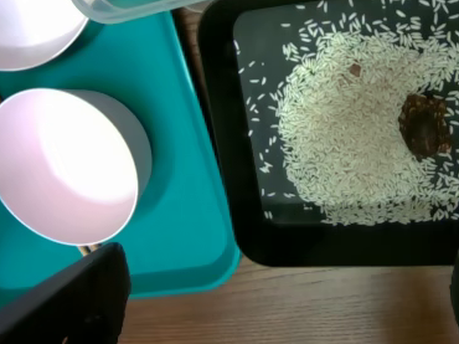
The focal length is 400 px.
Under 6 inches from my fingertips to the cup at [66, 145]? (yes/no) No
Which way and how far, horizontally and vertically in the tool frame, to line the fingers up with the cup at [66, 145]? 7.1 inches to the left and 3.2 inches down
